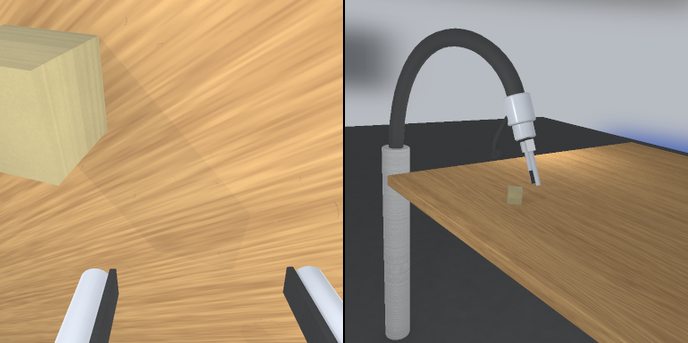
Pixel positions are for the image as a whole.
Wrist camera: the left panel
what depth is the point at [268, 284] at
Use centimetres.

14.5 centimetres

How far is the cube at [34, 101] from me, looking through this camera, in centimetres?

7.1 centimetres

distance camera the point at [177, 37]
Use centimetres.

8.7 centimetres

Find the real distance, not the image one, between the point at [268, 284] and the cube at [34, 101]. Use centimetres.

13.2 centimetres

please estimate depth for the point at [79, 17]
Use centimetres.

9.1 centimetres

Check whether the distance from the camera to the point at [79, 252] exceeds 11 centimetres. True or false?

true

